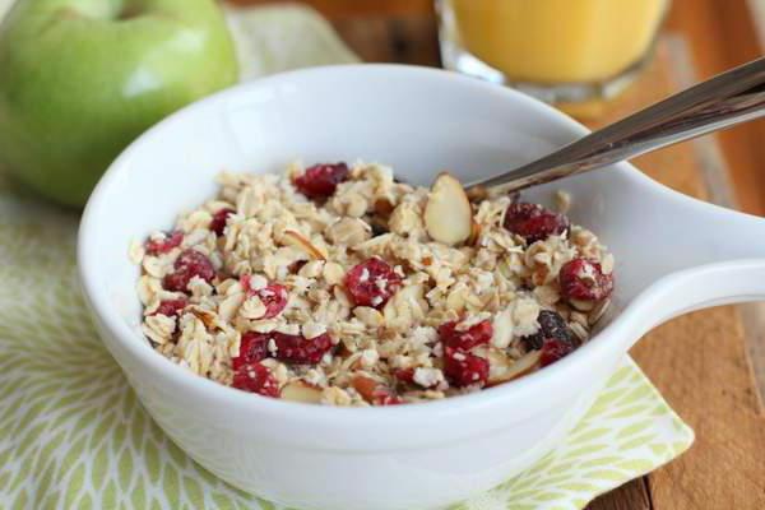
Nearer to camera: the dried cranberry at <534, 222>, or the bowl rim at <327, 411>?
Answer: bowl rim
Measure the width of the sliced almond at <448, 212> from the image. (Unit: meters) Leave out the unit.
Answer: 0.012
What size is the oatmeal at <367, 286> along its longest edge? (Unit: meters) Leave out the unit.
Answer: 0.118
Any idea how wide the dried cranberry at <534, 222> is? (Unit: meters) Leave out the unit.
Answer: 0.010
